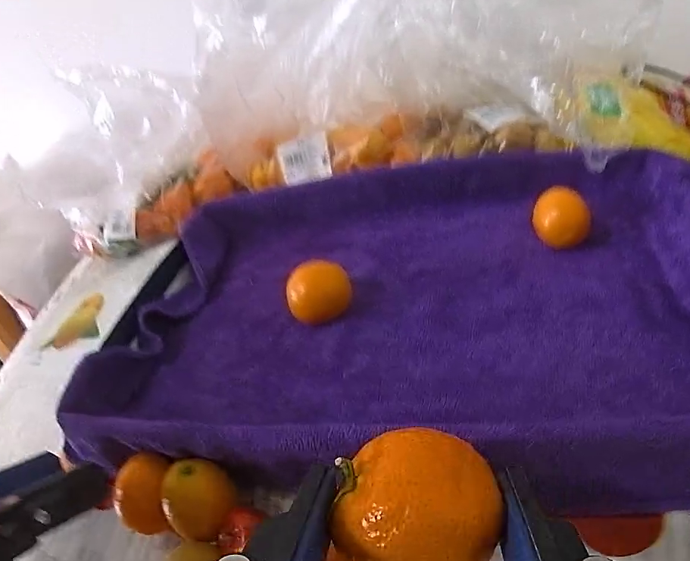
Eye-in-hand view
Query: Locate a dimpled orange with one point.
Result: (417, 513)
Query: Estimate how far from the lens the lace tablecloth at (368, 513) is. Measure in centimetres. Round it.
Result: I can't spot any lace tablecloth.
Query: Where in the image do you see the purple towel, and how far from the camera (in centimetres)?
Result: (445, 336), 21 cm
